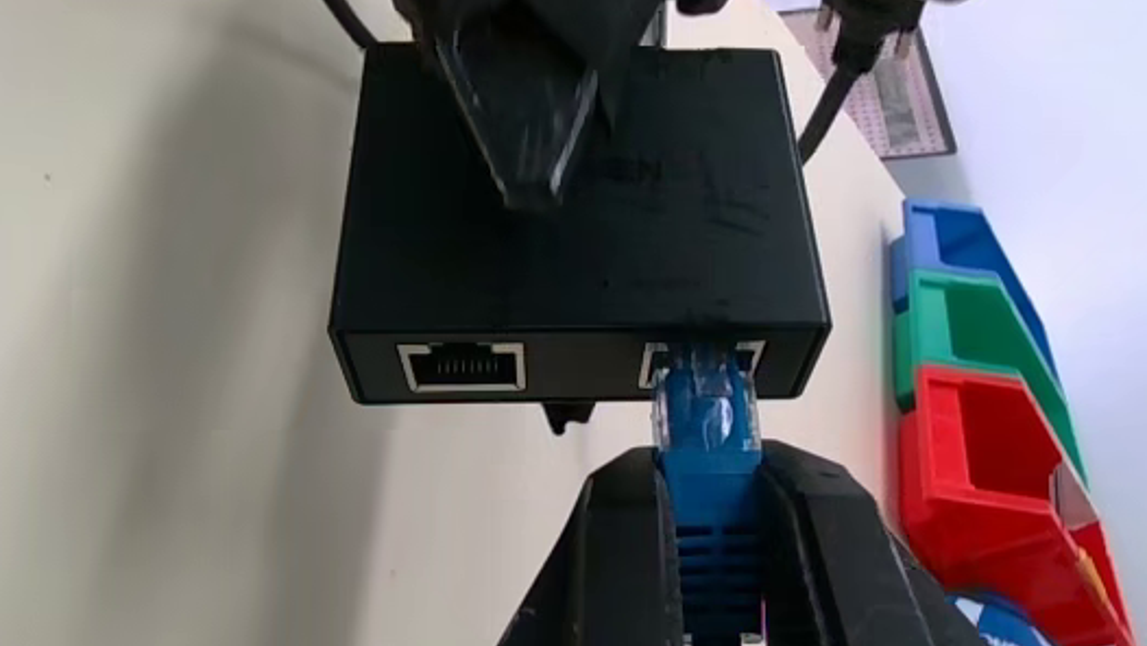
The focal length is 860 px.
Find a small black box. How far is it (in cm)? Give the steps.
Position in the image: (681, 236)
Opposite edges: (345, 223), (810, 223)
Size in pixels = 810 − 345 = 465 px
Actual size ≈ 6.3 cm
Distance = focal length × actual size / size in pixels = 860 × 6.3 / 465 = 11.7 cm
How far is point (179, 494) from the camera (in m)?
0.168
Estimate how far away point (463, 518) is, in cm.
22.4
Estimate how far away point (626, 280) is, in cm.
11.3
